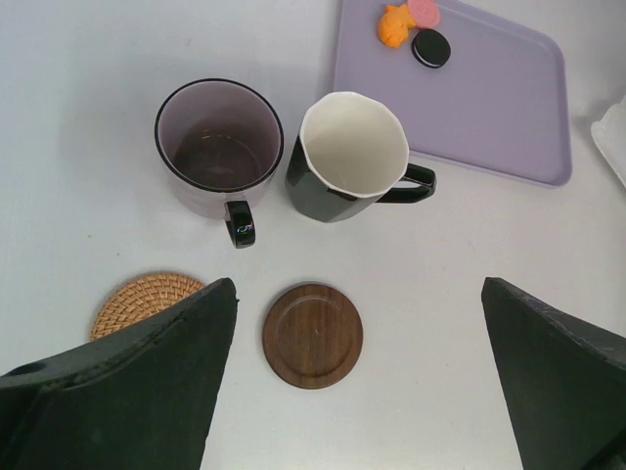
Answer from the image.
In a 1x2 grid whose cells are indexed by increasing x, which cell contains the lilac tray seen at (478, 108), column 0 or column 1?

column 1

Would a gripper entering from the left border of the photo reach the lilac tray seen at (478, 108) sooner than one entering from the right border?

no

